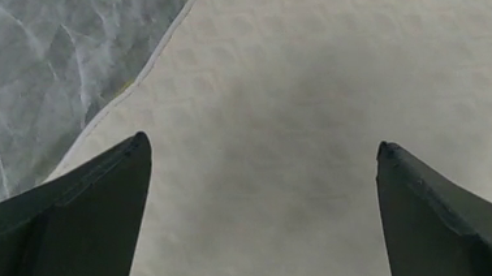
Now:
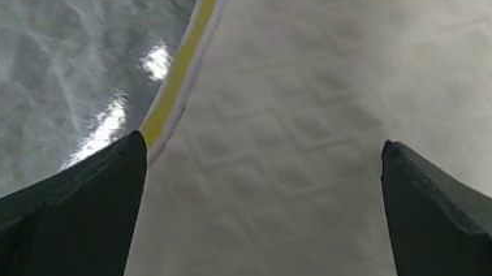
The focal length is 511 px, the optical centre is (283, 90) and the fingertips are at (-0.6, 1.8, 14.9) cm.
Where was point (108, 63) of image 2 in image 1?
[115, 58]
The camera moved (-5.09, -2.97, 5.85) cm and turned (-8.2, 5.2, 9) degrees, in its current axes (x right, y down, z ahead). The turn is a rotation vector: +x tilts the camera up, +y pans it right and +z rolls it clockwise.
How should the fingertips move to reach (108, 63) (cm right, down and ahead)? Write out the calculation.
Same point in image 1: (115, 58)
Lens distortion: small
Without the rotation = (115, 58) rotated by (8.2, -5.2, -9) degrees = (50, 13)
Parallax in x = 50 - 108 = -58 px
Pixels from centre = 50 - 283 = -233 px
Depth = (focal length × move right - pixels from centre × move ahead) / parallax = (511 × (-5.09) - (-233) × 5.85) / (-58) = (-2600.99 - (-1363.05)) / (-58) = -1237.94 / (-58) = 21.3 cm
Right of the camera = (x - centre x) × depth / focal length = (108 - 283) × 21.3 / 511 = -7.3 cm
Down from the camera = (y - centre y) × depth / focal length = (63 - 90) × 21.3 / 511 = -1.1 cm
From the fingertips = (right, down, depth) - fingertips = (-7.3, -1.1, 21.3) - (-0.6, 1.8, 14.9) = (-6.7, -2.9, 6.4) cm
If I closed now, would that point be between the fingertips? no
